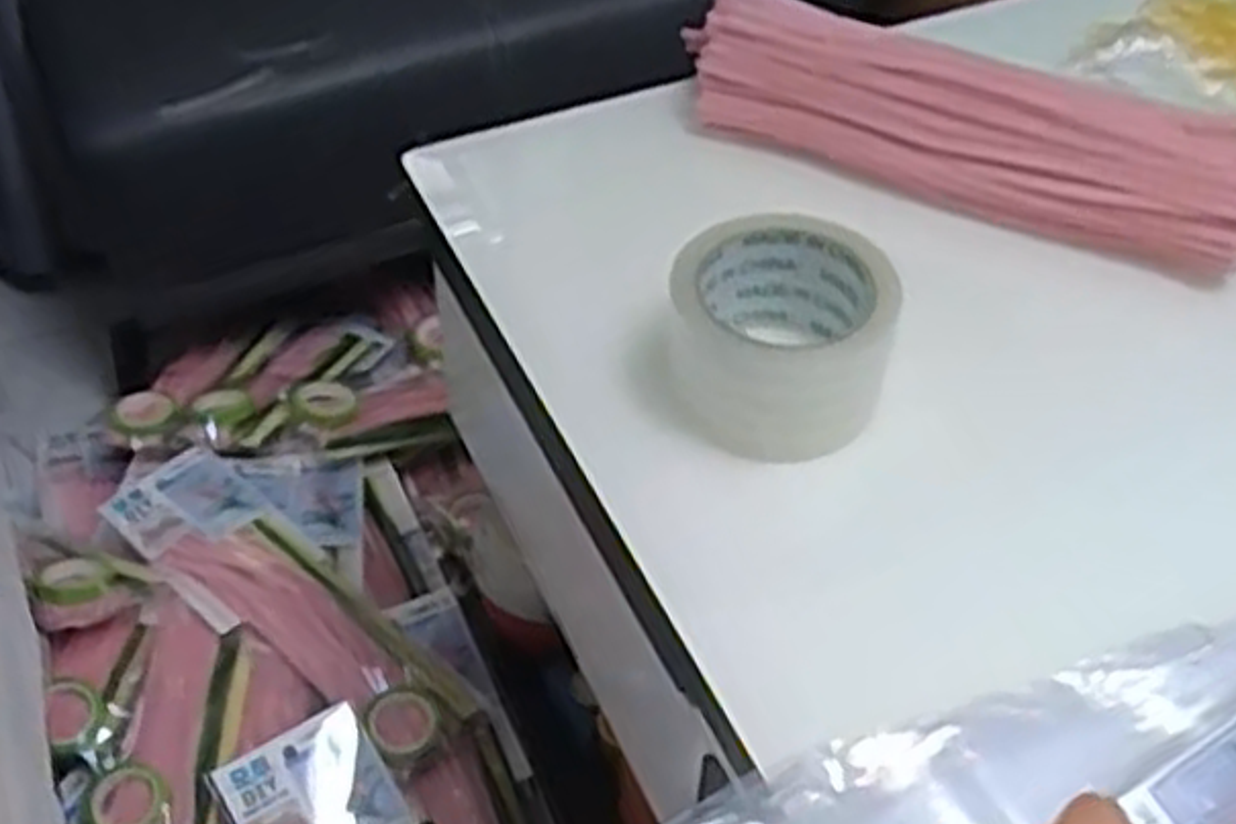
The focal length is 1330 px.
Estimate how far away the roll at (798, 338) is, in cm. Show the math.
Endpoints: (784, 214), (784, 463)
Actual size ≈ 11.6 cm
Apparent size = 463 - 214 = 249 px
Distance from the camera = focal length * actual size / apparent size = 1330 * 11.6 / 249 = 62.0 cm
